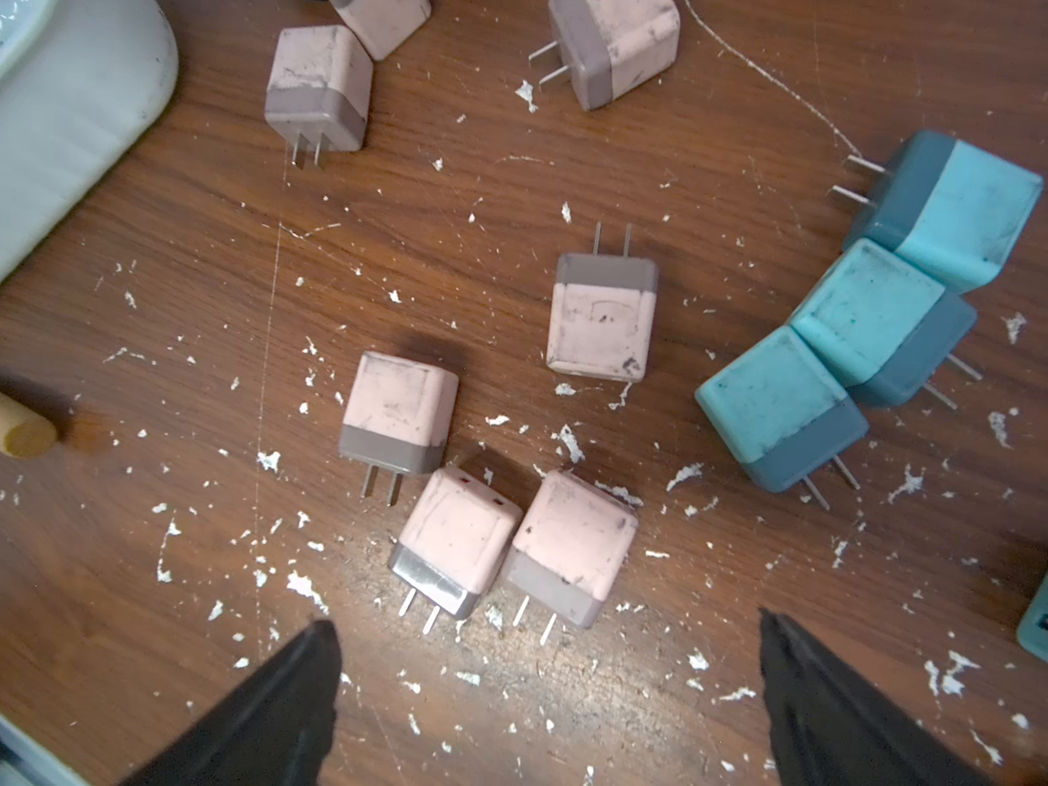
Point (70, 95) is 4 cm above the table.
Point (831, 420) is 3 cm above the table.
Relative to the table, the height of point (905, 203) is 3 cm.
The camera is 20 cm above the table.
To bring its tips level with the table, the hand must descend 10 cm.
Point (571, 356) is 3 cm above the table.
